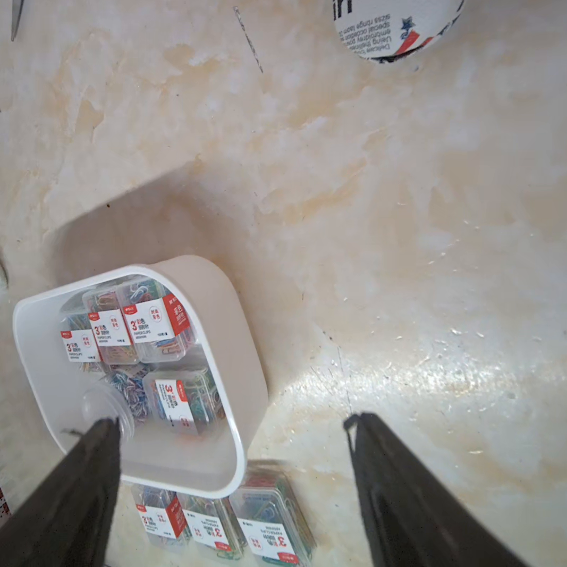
> What is the fingertip distance to the white storage box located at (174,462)?
[A] 3.7 inches
[B] 9.4 inches
[C] 15.0 inches
[D] 5.9 inches
[B]
